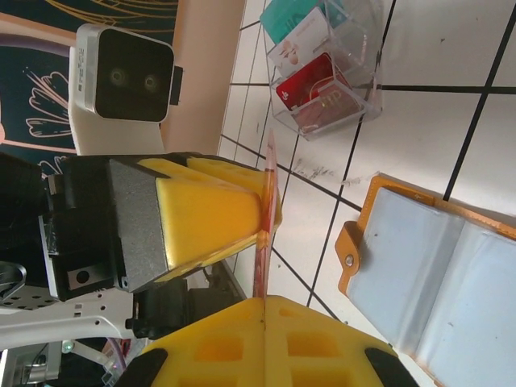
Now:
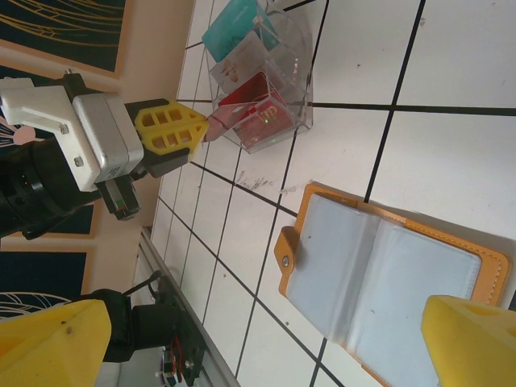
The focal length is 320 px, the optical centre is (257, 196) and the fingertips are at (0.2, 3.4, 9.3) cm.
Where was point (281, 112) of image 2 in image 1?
[346, 96]
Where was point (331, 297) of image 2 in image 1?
[401, 303]
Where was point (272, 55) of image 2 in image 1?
[338, 33]
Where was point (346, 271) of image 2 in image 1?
[419, 276]
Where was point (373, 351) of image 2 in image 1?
[451, 370]
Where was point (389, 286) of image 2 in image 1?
[473, 299]
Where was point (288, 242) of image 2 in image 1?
[352, 239]
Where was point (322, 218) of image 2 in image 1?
[392, 216]
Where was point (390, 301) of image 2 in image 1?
[475, 316]
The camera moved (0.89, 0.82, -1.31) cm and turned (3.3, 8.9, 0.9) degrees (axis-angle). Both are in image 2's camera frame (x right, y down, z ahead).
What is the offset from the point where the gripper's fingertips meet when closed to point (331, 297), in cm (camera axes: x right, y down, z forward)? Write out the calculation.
In image 1: (401, 303)
Lens distortion: small
With the camera's turn undone = (401, 303) rotated by (-3.3, -8.9, -0.9) degrees = (349, 315)
Shift in x = 349 - 331 = 18 px
Pixels from centre = 349 - 257 = 92 px
Depth = (focal length * move right - pixels from centre * move ahead) / shift = (320 * 0.89 - 92 * (-1.31)) / 18 = (284.8 - (-120.52)) / 18 = 405.32 / 18 = 22.5 cm
Right of the camera = (x - centre x) * depth / focal length = (331 - 257) * 22.5 / 320 = 5.2 cm
Down from the camera = (y - centre y) * depth / focal length = (297 - 196) * 22.5 / 320 = 7.1 cm
From the fingertips = (right, down, depth) - fingertips = (5.2, 7.1, 22.5) - (0.2, 3.4, 9.3) = (5.0, 3.7, 13.2) cm
If I closed now, would that point be between the fingertips? no
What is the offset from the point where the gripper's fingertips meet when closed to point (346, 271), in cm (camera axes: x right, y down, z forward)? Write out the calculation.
In image 1: (419, 276)
Lens distortion: small, but the point shifts too little to triangulate reliably
Estimated depth ~ 21.8 cm
Right of the camera = (x - centre x) * depth / focal length = (346 - 257) * 21.8 / 320 = 6.1 cm
Down from the camera = (y - centre y) * depth / focal length = (271 - 196) * 21.8 / 320 = 5.1 cm
From the fingertips = (right, down, depth) - fingertips = (6.1, 5.1, 21.8) - (0.2, 3.4, 9.3) = (5.9, 1.7, 12.5) cm
If I closed now, would that point be between the fingertips? no
